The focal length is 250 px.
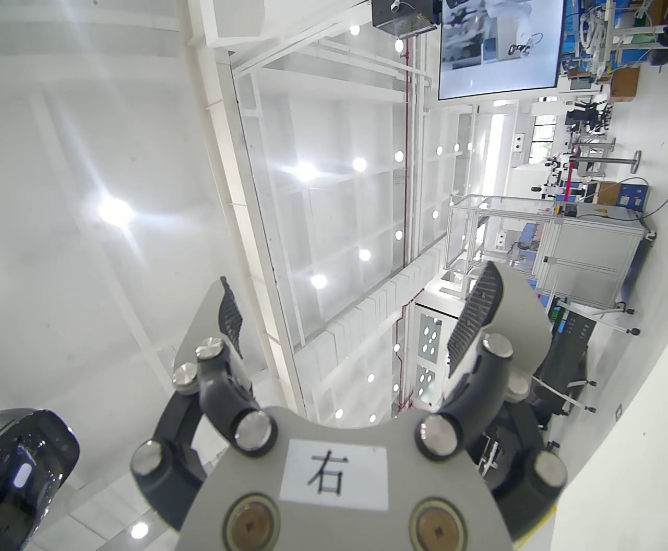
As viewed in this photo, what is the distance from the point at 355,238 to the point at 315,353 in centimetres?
193.2

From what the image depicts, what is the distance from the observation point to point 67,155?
1838 mm

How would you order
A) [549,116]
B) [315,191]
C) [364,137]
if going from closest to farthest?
[315,191] → [364,137] → [549,116]

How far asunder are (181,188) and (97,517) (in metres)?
3.640

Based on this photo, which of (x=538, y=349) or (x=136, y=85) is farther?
(x=136, y=85)

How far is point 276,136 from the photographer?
2.814 metres

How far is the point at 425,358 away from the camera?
19.361ft

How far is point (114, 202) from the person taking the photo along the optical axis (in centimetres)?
213.2

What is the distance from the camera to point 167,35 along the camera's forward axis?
206.7 centimetres

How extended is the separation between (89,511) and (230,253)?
313.2cm

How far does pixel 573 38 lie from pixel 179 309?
18.878ft

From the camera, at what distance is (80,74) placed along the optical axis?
5.729 ft

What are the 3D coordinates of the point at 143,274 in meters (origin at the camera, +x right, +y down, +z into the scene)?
(-1.897, 0.060, 2.392)

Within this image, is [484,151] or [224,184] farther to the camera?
[484,151]

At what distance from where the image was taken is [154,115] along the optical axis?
2190 mm

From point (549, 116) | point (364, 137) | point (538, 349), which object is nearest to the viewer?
point (538, 349)

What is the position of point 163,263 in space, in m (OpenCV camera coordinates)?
(-1.757, -0.044, 2.499)

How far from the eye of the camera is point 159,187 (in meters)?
2.352

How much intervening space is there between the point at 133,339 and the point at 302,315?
6.782 feet

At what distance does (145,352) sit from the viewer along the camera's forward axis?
250.8 centimetres

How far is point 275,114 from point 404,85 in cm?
262.9

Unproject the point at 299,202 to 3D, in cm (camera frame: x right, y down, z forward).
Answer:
(-46.5, -85.6, 326.0)

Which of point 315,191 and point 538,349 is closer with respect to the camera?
point 538,349
